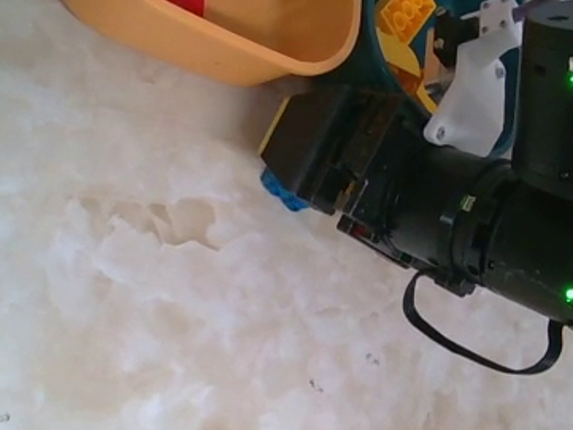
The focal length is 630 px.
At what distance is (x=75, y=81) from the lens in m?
0.305

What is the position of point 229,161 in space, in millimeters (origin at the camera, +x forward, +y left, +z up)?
(359, 32, 30)

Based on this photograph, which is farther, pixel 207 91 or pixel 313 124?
pixel 207 91

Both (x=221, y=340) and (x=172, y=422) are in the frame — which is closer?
(x=172, y=422)

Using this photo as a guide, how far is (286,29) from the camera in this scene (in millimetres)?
385

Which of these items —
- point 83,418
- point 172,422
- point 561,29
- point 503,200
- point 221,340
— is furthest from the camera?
point 221,340

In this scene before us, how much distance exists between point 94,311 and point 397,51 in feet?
0.850

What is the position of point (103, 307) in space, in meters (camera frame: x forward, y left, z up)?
(0.296, 0.086, -0.044)

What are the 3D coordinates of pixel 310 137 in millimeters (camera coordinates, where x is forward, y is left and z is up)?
(309, -12, 38)

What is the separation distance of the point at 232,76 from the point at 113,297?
135 millimetres

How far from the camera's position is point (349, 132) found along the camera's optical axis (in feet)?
0.993

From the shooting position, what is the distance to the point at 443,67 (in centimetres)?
31.3

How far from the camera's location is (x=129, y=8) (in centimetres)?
27.6

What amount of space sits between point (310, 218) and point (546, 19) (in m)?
0.207

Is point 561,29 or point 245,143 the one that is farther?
point 245,143

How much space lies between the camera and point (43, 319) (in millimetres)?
277

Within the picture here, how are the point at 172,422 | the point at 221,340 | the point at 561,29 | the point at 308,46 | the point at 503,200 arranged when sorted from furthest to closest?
the point at 308,46 → the point at 221,340 → the point at 172,422 → the point at 503,200 → the point at 561,29

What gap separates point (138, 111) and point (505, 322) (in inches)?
14.16

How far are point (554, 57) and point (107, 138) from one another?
20.6 centimetres

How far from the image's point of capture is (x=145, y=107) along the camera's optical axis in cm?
32.8

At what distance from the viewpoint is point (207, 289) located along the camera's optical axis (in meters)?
0.335

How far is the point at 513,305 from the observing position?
536 mm

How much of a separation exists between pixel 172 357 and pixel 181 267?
47mm
